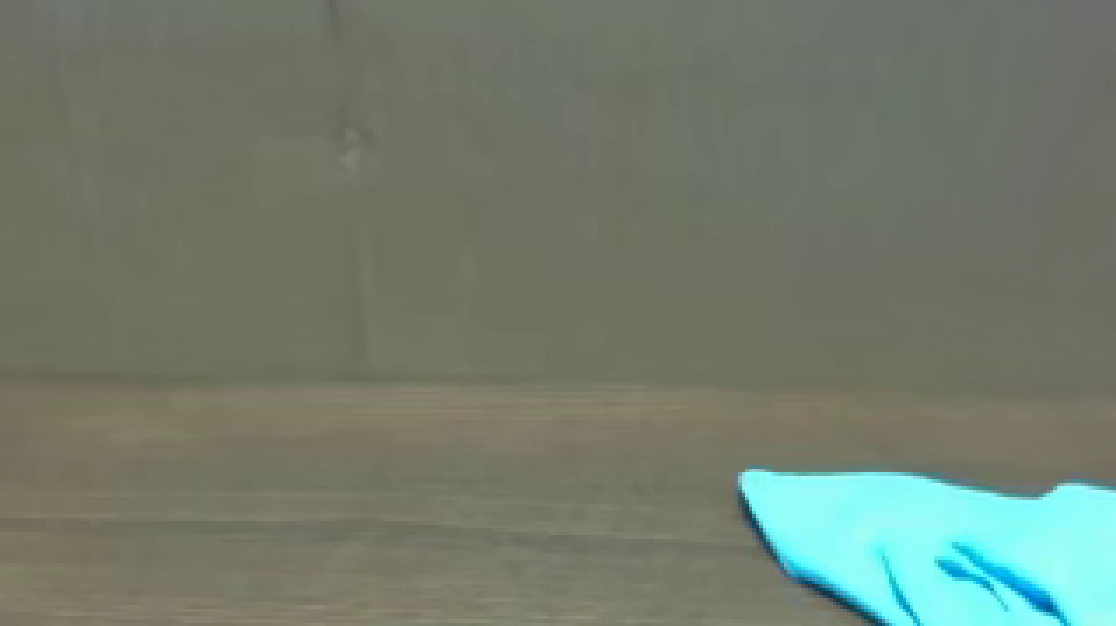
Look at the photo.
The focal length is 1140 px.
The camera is 10.1 in above the table.
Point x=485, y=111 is 5.8 in above the table.
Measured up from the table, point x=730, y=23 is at 7.4 in.
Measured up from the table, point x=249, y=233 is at 3.3 in.
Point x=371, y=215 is 3.7 in above the table.
